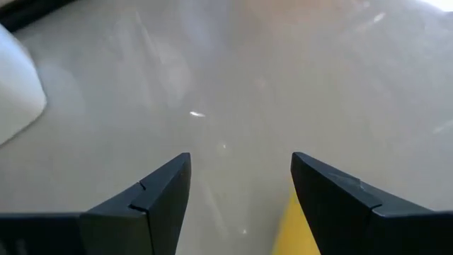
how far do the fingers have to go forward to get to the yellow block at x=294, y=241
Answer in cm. 3.5 cm along the approach axis.
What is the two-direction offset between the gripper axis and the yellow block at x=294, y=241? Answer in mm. Move 42 mm right and 88 mm down.
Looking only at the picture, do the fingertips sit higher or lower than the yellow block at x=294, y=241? The fingertips are higher in the picture.
